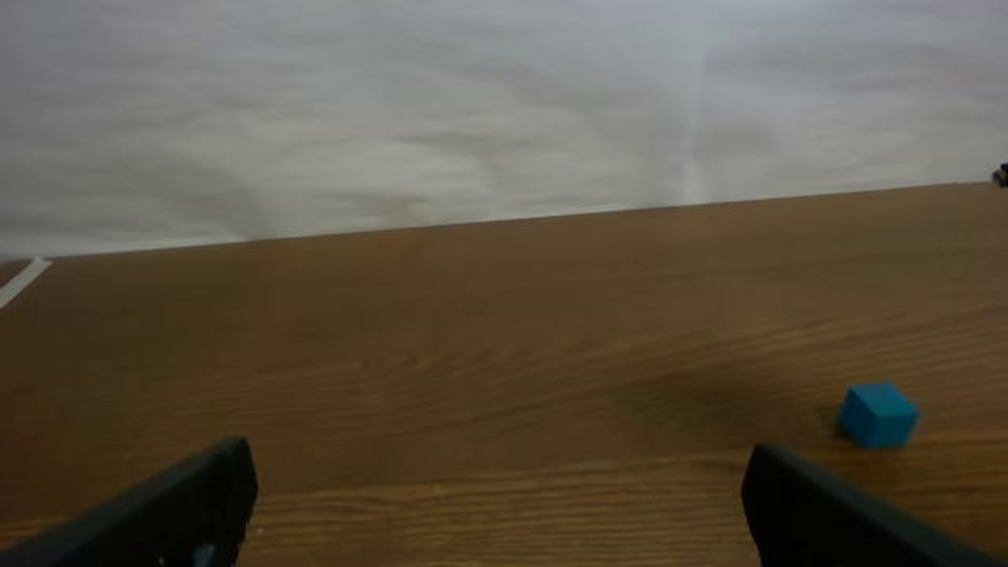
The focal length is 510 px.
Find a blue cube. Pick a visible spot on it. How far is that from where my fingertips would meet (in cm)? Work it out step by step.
Where the fingertips would meet: pixel (494, 473), depth ≈ 9.6 cm
Blue cube: pixel (879, 415), depth ≈ 29.4 cm
Ahead = object depth − fingertip depth = 29.4 − 9.6 = 19.8 cm
Right of the fingertips ≈ 22.4 cm
Down from the fingertips ≈ 4.0 cm
Distance = √(ahead² + right² + down²) = √(19.8² + 22.4² + 4.0²) = 30.2 cm
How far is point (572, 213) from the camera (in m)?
0.646
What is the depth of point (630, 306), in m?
0.455
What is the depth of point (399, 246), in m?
0.592
